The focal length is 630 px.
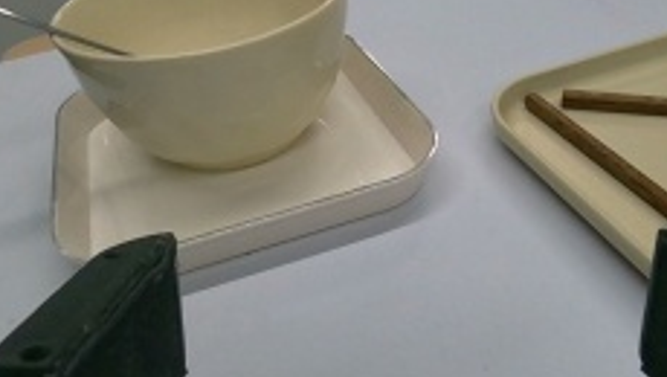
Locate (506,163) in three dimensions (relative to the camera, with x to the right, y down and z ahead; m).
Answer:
(0.071, -0.010, 0.257)

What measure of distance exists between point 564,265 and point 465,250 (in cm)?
3.3

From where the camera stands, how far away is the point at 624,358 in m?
0.176

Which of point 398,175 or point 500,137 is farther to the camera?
point 500,137

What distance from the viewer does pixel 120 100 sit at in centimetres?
23.5

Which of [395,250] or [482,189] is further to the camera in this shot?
[482,189]

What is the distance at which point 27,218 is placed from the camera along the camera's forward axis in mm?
269

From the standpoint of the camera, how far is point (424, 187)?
25.2cm

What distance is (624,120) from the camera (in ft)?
0.876

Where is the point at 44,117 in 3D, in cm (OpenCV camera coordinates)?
(-15.4, -3.8, 34.2)

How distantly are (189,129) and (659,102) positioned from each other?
0.195 m

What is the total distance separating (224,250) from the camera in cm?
22.5

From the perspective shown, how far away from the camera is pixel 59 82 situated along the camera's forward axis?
0.373 m

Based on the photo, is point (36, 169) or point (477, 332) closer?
point (477, 332)

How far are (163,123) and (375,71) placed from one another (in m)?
0.106

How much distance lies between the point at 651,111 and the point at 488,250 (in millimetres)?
110

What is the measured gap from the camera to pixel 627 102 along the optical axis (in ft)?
0.888

